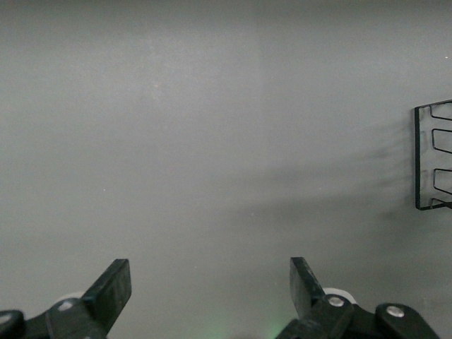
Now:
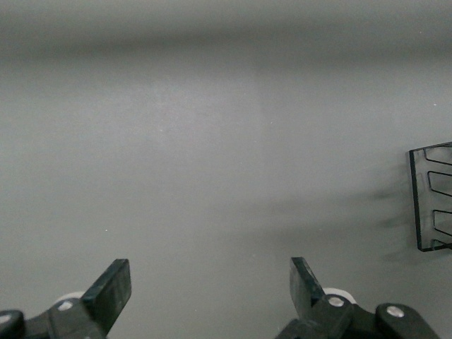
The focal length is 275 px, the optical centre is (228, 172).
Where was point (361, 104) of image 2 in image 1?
[368, 57]
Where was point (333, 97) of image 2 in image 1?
[338, 49]
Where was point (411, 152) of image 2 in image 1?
[416, 109]
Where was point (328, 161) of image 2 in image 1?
[330, 118]
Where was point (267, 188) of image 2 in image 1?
[267, 146]
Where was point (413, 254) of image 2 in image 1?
[411, 213]
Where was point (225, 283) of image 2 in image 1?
[224, 241]
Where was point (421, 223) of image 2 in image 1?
[422, 182]
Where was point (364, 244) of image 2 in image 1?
[363, 203]
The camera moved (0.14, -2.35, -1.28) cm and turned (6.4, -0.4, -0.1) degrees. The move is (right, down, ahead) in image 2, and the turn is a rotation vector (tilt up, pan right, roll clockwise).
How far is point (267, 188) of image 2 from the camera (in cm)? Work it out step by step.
Same point in image 1: (267, 146)
Lens distortion: small
Corrected for the turn = (267, 146) rotated by (-6.4, 0.4, 0.1) degrees = (269, 177)
Parallax in y = 177 - 188 = -11 px
Pixels from centre = 177 - 172 = 5 px
Depth = (focal length * move down - pixels from centre * move ahead) / parallax = (275 * (-2.35) - 5 * (-1.28)) / (-11) = (-646.25 - (-6.4)) / (-11) = -639.85 / (-11) = 58.2 cm
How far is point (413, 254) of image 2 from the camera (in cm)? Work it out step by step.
Same point in image 1: (411, 213)
Lens distortion: small
Corrected for the turn = (411, 213) rotated by (-6.4, 0.4, 0.1) degrees = (418, 246)
Parallax in y = 246 - 254 = -8 px, too small to triangulate
Estimated depth ≈ 60.6 cm
